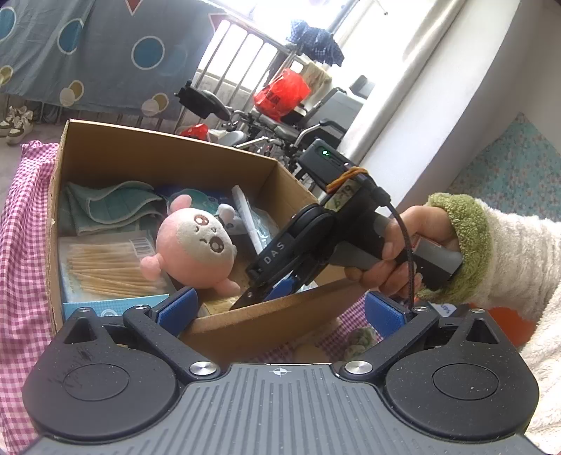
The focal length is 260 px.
The camera sees pixel (149, 64) at a depth of 1141 millimeters.
Looking through the camera, the red bag at pixel (280, 93) is about 1287 millimeters away.
In this photo, of pixel (181, 432) and the wheelchair at pixel (266, 122), the one closer to the camera is pixel (181, 432).
